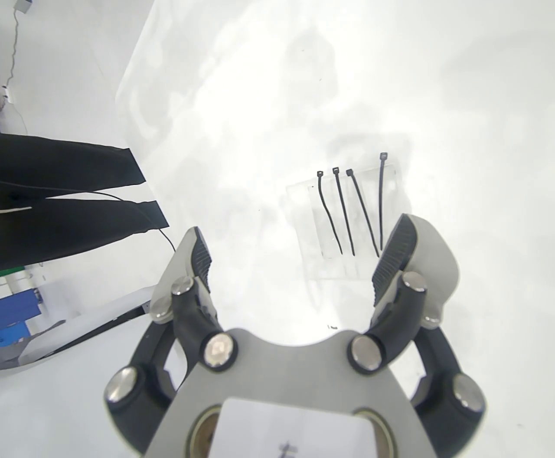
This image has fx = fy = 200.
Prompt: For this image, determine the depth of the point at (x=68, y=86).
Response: Approximately 1.799 metres.

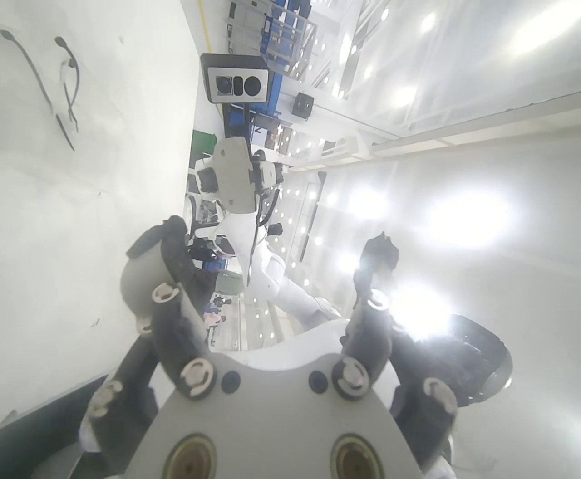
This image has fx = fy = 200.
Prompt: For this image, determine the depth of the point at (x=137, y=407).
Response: Approximately 0.073 metres.

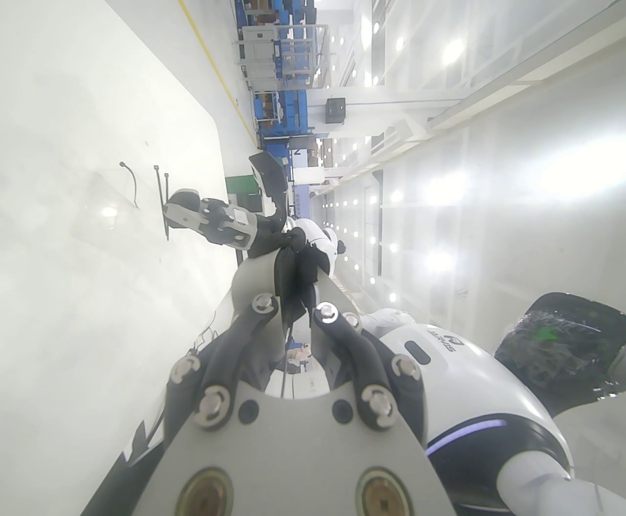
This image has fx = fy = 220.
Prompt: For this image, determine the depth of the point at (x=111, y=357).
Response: Approximately 0.281 metres.

